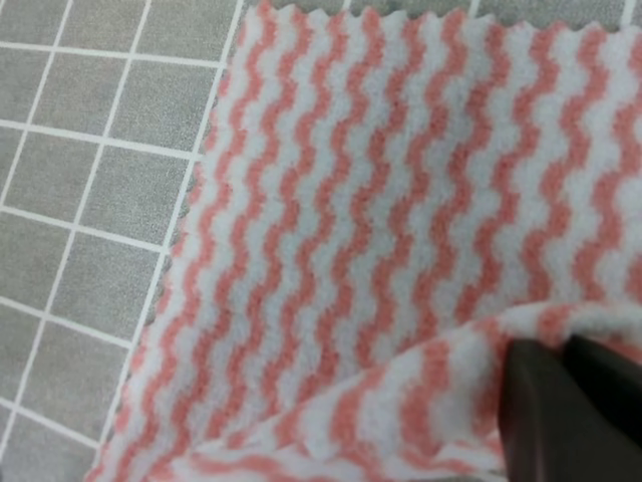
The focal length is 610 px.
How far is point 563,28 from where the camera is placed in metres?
0.194

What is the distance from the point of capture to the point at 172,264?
0.234m

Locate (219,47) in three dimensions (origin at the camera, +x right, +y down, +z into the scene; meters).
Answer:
(-0.036, -0.085, 0.246)

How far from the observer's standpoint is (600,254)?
6.95 inches

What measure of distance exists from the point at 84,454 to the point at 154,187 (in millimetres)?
106

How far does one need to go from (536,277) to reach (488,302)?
0.016 metres

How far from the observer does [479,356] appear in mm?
114

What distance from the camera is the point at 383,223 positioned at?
0.204 meters

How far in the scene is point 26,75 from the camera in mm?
287

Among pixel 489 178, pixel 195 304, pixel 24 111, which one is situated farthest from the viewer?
pixel 24 111

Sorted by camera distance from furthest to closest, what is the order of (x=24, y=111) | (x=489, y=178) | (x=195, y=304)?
1. (x=24, y=111)
2. (x=195, y=304)
3. (x=489, y=178)

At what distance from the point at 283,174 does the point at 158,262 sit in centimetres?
6.1

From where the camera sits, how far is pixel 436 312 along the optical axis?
0.191 m

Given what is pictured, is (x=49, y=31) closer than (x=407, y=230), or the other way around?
(x=407, y=230)

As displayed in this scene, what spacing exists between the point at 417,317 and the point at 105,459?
127 millimetres

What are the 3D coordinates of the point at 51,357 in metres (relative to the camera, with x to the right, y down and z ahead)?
(-0.104, 0.040, 0.248)

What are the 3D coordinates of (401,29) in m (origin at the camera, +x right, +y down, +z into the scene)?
(0.032, -0.080, 0.213)

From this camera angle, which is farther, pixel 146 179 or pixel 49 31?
pixel 49 31

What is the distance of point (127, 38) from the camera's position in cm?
26.7

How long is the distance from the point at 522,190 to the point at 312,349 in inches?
3.30

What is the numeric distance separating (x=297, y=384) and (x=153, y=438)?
0.190 ft

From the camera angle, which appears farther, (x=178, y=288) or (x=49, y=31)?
(x=49, y=31)

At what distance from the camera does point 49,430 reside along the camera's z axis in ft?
0.790
